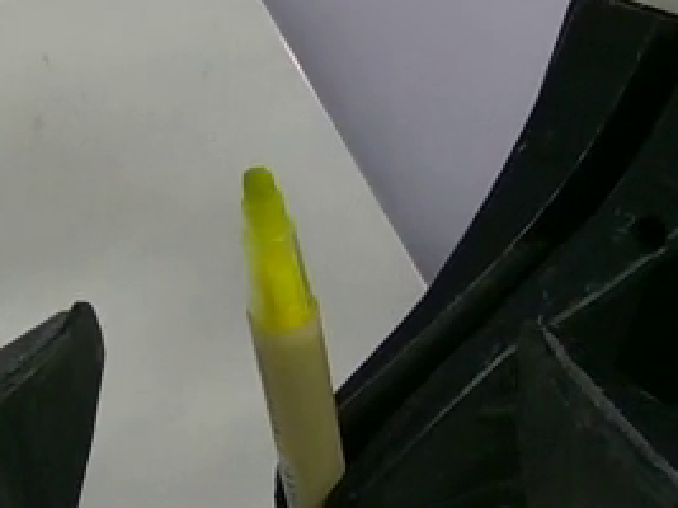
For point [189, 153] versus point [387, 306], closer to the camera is point [189, 153].
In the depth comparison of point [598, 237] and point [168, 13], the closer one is point [598, 237].
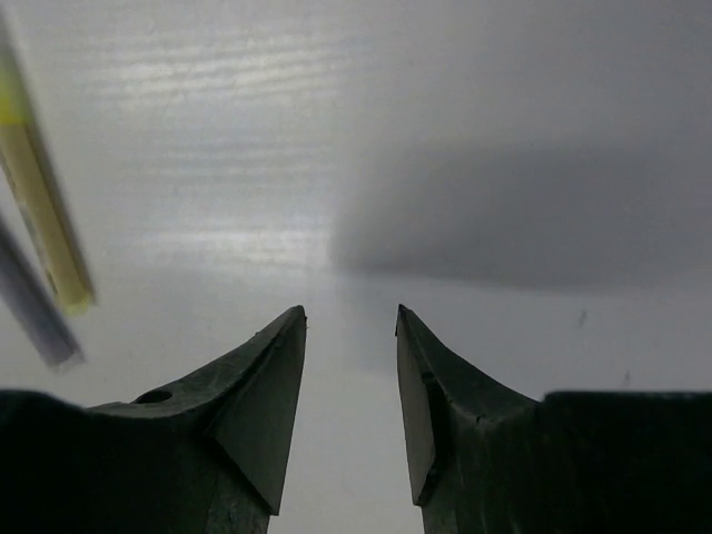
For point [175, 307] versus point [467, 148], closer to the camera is point [467, 148].
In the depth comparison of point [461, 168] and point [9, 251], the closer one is point [461, 168].
